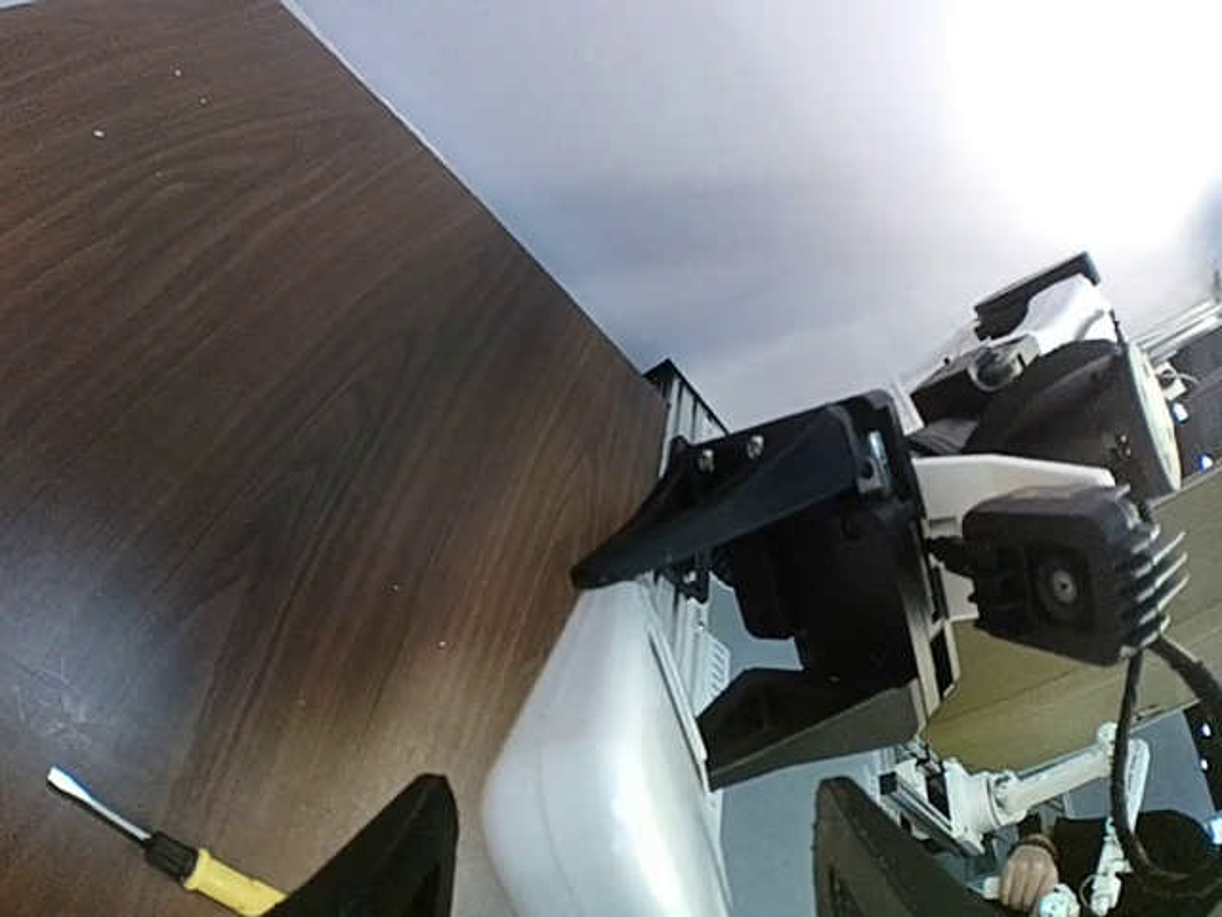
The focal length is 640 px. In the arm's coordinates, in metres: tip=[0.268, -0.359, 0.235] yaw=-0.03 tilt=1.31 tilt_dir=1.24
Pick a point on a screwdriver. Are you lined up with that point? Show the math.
Screwdriver: pixel (193, 868)
Spot straight below the gripper: (232, 848)
Offset right in the image: about -0.019 m
Offset up in the image: about -0.015 m
Image right, in the arm's axes = (cos(yaw), sin(yaw)) = (cos(-0.03), sin(-0.03)) = (1.000, -0.030)
Image up, in the arm's axes = (-sin(yaw), cos(yaw)) = (0.030, 1.000)
Move = offset right * image right + offset up * image up = -0.019 * (1.000, -0.030) + (-0.015) * (0.030, 1.000) = (-0.019, -0.014) m
Target = tip + move = (0.268, -0.359) + (-0.019, -0.014) = (0.249, -0.373) m
Distance to move = sqrt((-0.019)^2 + (-0.014)^2) = 0.024 m
Lined up (within 0.02 m)? 0.024 >= 0.02, so no
